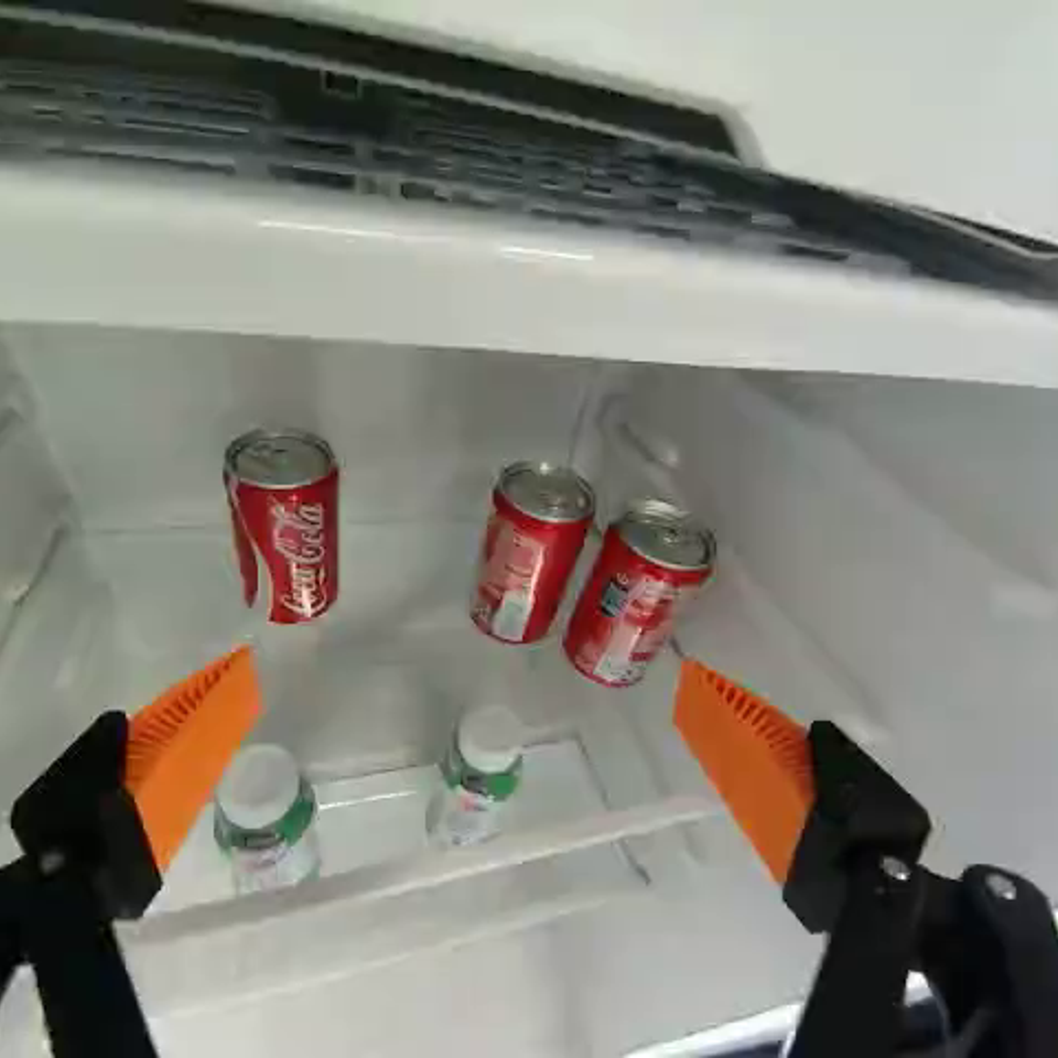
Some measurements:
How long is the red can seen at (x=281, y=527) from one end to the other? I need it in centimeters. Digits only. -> 10.9
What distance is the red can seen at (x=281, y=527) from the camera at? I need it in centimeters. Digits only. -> 27.2
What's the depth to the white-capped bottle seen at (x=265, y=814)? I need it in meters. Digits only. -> 0.271
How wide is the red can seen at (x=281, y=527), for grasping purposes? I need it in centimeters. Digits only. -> 5.4
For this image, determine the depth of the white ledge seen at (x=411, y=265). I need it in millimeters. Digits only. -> 69
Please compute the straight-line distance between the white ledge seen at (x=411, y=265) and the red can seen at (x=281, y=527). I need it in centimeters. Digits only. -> 22.4
